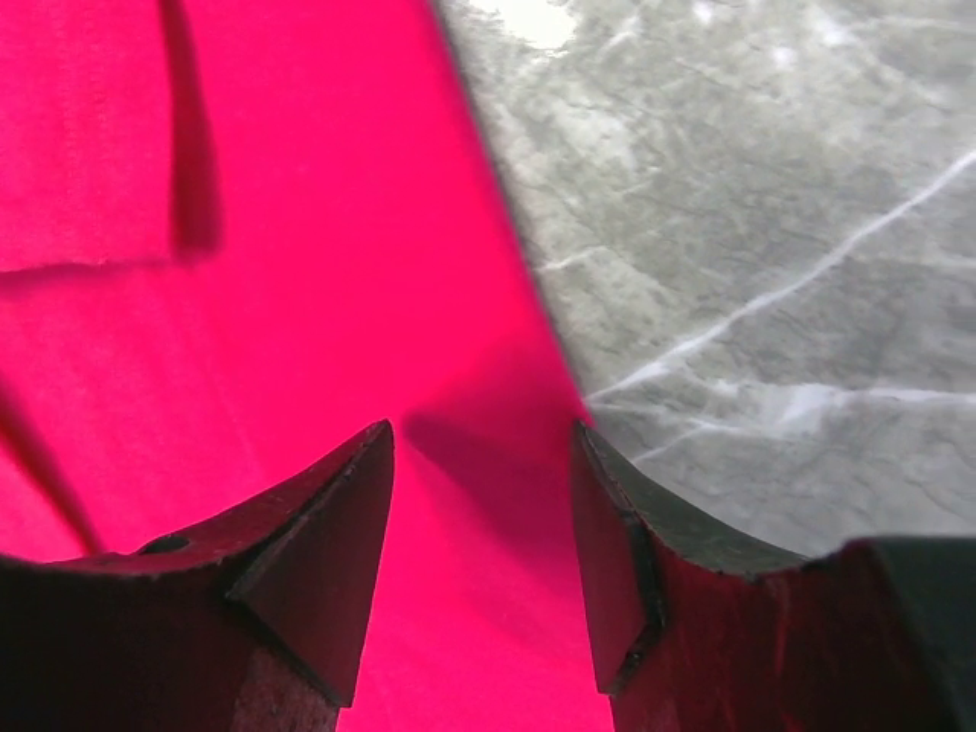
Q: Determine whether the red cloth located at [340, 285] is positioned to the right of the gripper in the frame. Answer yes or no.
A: no
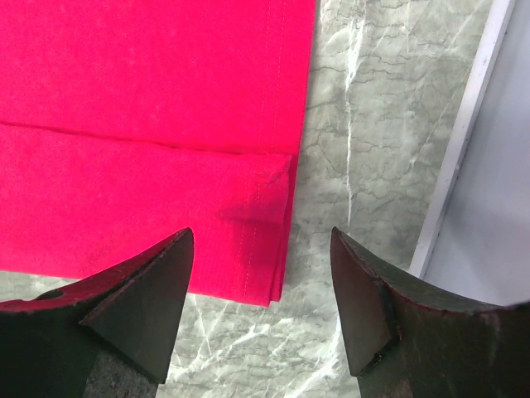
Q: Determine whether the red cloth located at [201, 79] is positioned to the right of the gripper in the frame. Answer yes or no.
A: no
